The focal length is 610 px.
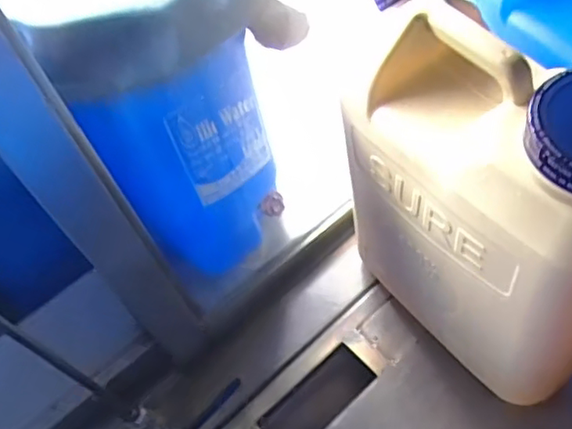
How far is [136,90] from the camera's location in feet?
1.989

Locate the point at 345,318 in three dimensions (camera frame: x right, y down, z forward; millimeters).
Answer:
(82, 140, 829)

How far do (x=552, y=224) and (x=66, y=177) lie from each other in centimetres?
38.0

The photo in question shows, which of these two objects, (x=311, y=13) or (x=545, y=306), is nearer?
(x=545, y=306)

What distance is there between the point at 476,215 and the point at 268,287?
1.339 ft

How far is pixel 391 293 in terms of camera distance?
0.793 metres

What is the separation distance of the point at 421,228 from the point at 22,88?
1.137ft

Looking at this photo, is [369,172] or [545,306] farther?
[369,172]

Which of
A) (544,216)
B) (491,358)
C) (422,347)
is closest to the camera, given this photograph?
(544,216)

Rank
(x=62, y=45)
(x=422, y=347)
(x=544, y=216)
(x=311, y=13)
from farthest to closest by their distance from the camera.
(x=311, y=13), (x=422, y=347), (x=62, y=45), (x=544, y=216)

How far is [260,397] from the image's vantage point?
0.786 meters

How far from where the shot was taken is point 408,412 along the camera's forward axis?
0.746m

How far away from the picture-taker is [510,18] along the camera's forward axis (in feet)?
2.121

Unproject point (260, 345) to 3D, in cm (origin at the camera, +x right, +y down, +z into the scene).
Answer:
(-3.1, 17.1, 81.6)

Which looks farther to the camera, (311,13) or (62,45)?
(311,13)

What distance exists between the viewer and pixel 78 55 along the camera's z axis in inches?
22.57

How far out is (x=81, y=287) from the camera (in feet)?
2.225

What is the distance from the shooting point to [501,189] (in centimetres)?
45.5

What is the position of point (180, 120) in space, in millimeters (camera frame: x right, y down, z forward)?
(-107, -97, 655)

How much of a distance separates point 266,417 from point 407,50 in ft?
1.600

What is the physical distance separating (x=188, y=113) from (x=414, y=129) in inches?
9.52

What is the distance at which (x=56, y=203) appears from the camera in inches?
20.79

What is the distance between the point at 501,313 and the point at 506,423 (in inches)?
10.19
